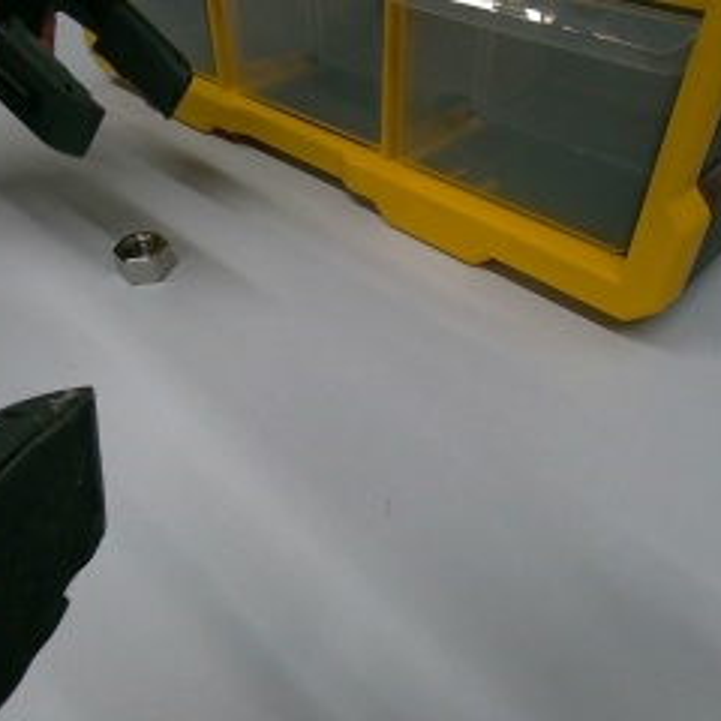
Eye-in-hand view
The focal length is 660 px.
Could you tell me whether the silver nut @ 145,250 would fit into a gap 1 cm wide?
no
